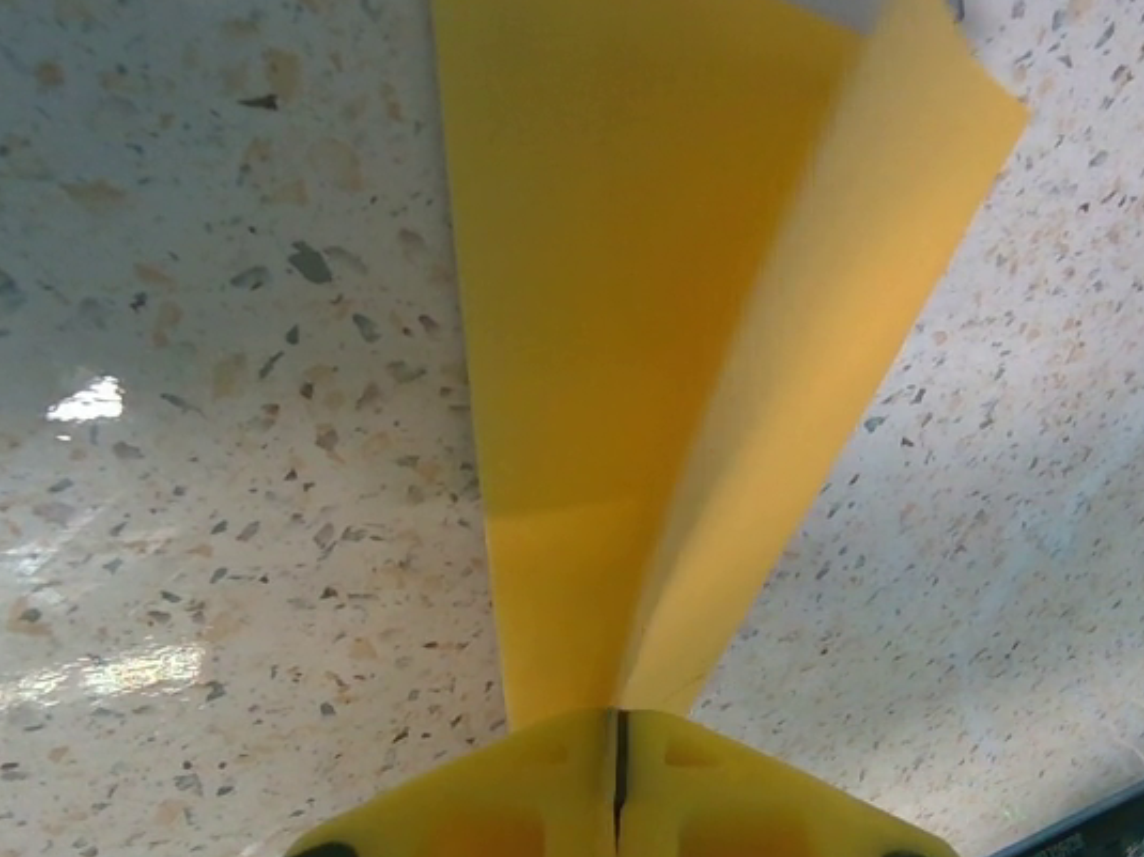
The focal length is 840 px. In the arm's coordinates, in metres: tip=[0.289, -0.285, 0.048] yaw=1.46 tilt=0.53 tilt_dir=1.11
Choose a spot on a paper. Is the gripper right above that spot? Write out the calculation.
Paper: at (719, 193)
Spot straight below the gripper: (498, 556)
Error right in the image ≈ 0.033 m
Error up in the image ≈ 0.047 m
Image right, in the arm's axes = (cos(yaw), sin(yaw)) = (cos(1.46), sin(1.46)) = (0.111, 0.994)
Image up, in the arm's axes = (-sin(yaw), cos(yaw)) = (-0.994, 0.111)
Move = error right × image right + error up × image up = 0.033 × (0.111, 0.994) + 0.047 × (-0.994, 0.111) = (-0.043, 0.038) m
Goal = tip + move = (0.289, -0.285) + (-0.043, 0.038) = (0.246, -0.247) m
Distance to move = √((-0.043)² + 0.038²) = 0.057 m
Lined up (within 0.02 m)? 0.057 ≥ 0.02, so no
